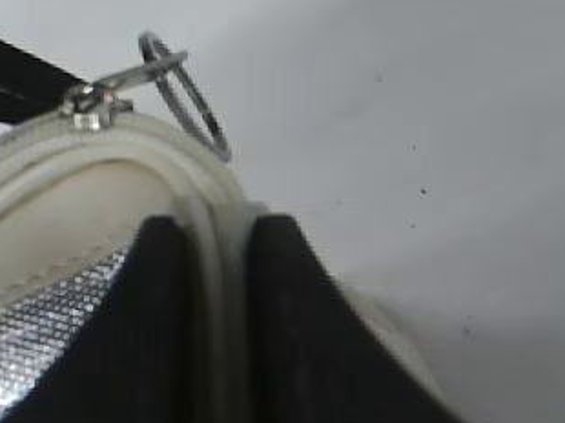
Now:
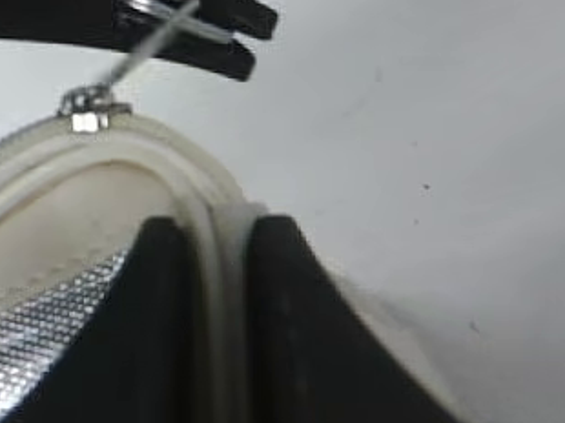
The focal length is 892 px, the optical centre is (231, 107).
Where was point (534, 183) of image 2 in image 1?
[529, 186]
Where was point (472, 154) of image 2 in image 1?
[468, 156]
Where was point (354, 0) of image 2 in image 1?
[351, 1]
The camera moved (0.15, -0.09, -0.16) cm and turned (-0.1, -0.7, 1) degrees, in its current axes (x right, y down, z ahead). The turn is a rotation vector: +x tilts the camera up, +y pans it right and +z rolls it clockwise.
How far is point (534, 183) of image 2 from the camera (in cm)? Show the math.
Match in image 1: (529, 186)
Lens distortion: small
Corrected for the turn = (529, 186) rotated by (0.1, 0.7, -1) degrees = (542, 179)
Disparity in x = 542 - 534 = 8 px, too small to triangulate
Depth ≈ 22.2 cm
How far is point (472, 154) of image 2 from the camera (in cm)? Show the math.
Match in image 1: (468, 156)
Lens distortion: small
Corrected for the turn = (468, 156) rotated by (0.1, 0.7, -1) degrees = (480, 150)
Disparity in x = 480 - 472 = 8 px, too small to triangulate
Depth ≈ 23.0 cm
